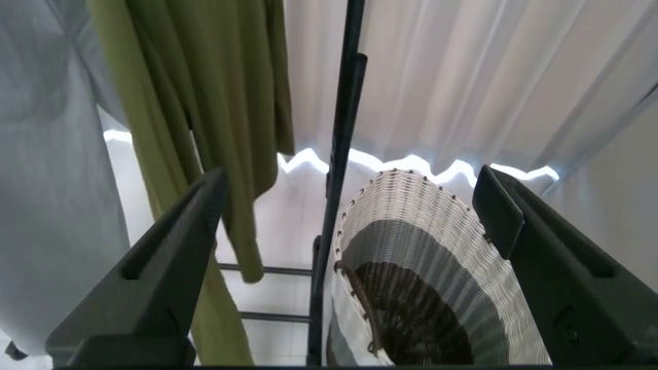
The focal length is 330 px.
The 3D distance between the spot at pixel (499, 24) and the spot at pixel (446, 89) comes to 25.2 centimetres.
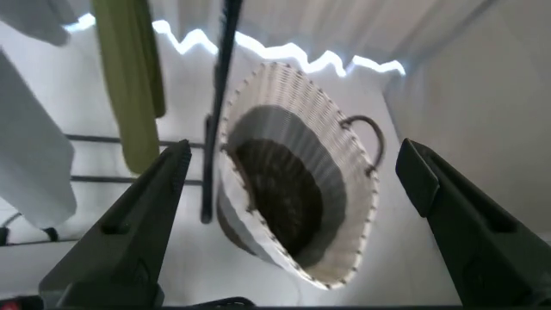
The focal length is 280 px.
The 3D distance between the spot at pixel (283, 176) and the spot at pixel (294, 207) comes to 11.7 centimetres.
